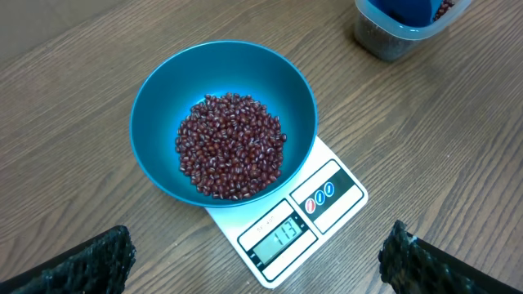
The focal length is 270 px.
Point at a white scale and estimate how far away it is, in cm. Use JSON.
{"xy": [276, 229], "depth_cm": 27.8}
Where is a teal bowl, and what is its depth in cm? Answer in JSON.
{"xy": [218, 68], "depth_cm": 28.9}
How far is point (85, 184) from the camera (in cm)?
31.4
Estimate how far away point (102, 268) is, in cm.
7.9
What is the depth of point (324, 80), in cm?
37.4
